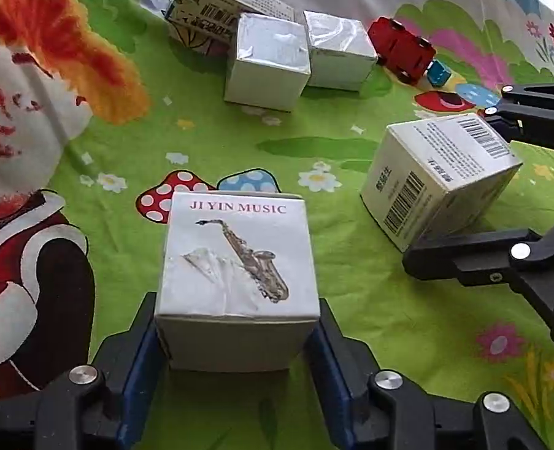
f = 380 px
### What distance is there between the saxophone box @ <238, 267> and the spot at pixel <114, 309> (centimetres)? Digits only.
6

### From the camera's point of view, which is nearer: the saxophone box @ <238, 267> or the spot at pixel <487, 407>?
spot at pixel <487, 407>

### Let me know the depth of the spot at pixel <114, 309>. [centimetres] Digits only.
12

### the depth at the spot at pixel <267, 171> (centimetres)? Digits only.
18

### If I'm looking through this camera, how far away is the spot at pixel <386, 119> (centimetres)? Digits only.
22

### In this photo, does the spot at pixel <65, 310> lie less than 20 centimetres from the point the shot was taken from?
yes

